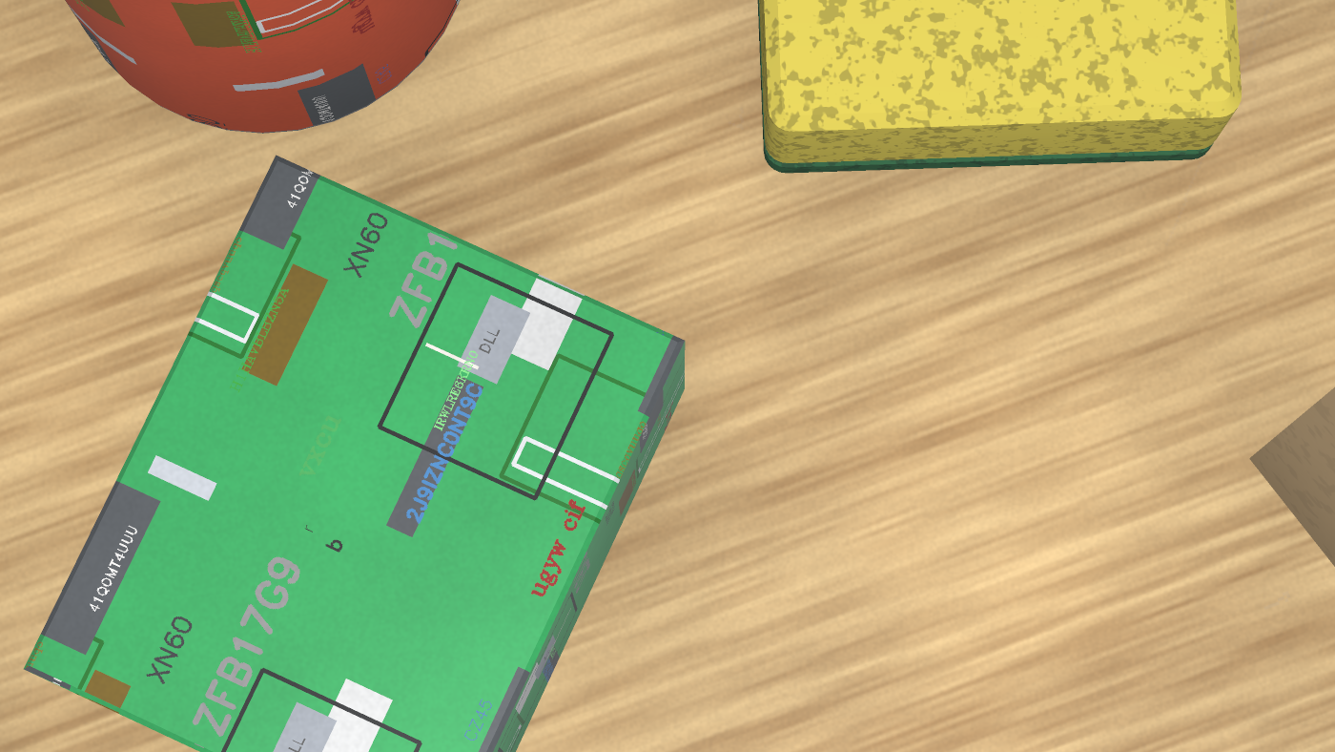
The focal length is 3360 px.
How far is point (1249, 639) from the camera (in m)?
0.525
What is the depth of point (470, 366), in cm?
48.6
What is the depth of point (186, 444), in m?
0.484
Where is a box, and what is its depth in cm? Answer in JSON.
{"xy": [362, 491], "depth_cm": 48.3}
